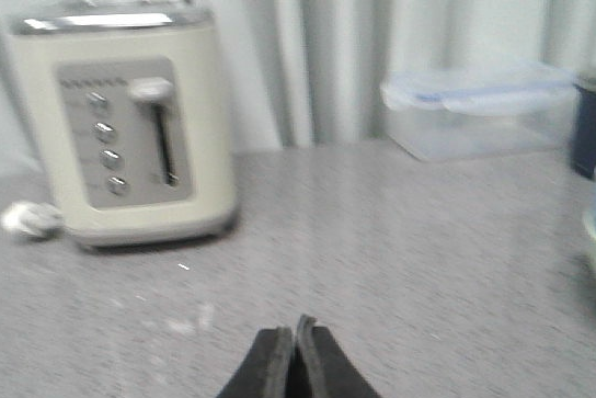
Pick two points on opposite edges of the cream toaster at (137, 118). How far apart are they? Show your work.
Real size ≈ 14.4 cm
Opposite edges: (35, 135), (224, 105)
Size in the image = √((224 − 35)² + (135 − 105)²) = 191 px
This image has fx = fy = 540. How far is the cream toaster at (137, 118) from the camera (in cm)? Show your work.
Depth = focal length × real size / size in the image = 540 × 14.4 / 191 = 40.7 cm
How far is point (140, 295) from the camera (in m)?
0.398
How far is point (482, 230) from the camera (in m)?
0.463
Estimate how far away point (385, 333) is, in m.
0.342
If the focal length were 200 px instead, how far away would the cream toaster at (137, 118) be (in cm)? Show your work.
Depth = focal length × real size / size in the image = 200 × 14.4 / 191 = 15.1 cm
